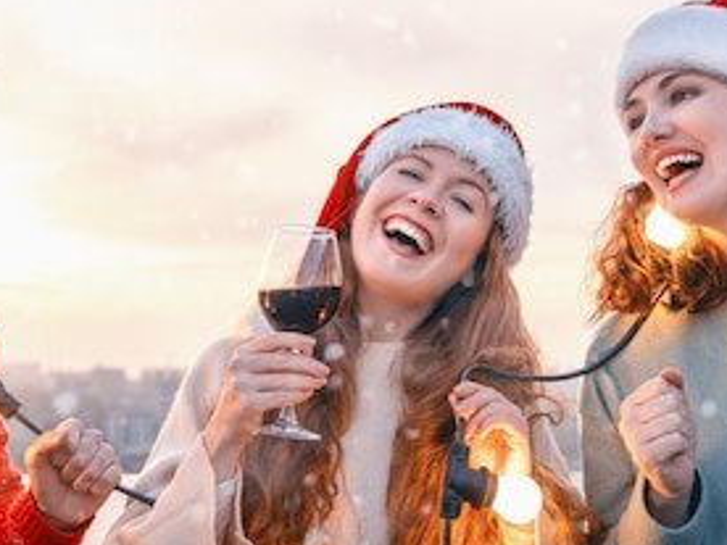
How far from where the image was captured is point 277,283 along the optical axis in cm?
198

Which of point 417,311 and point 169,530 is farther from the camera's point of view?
point 417,311

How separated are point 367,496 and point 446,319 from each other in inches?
13.9

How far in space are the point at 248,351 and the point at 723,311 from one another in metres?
0.79

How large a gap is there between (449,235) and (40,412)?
2.41 feet

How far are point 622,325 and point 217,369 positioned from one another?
70cm

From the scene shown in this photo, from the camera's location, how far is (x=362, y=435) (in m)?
2.25

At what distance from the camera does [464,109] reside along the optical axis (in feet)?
8.02

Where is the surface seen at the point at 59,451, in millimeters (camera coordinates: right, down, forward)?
(-474, 279, 2054)

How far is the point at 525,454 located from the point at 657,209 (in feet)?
1.67

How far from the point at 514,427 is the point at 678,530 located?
0.27 meters

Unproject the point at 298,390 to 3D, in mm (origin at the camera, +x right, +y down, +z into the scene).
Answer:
(-94, 171, 1924)

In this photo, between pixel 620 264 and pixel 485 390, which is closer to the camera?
pixel 485 390

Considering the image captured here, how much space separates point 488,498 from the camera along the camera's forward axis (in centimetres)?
195

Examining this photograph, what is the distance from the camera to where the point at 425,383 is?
2243 mm

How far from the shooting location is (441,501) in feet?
6.83

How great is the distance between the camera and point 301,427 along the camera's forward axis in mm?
2097

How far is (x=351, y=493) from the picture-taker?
2.18m

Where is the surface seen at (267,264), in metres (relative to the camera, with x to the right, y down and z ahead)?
(-0.14, -0.01, 2.00)

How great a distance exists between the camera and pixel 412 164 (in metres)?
2.31
